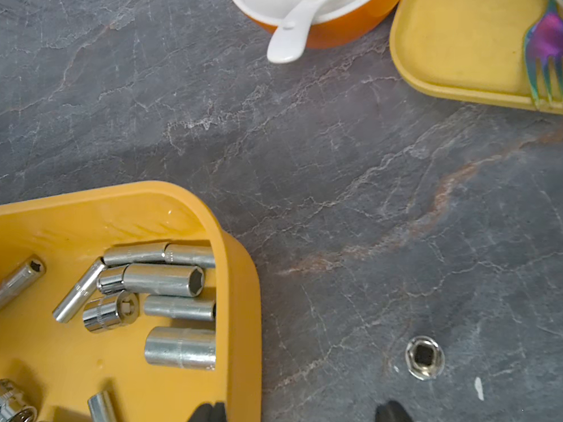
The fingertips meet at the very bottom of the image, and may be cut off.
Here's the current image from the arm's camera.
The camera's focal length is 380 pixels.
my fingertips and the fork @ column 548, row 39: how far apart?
21.4cm.
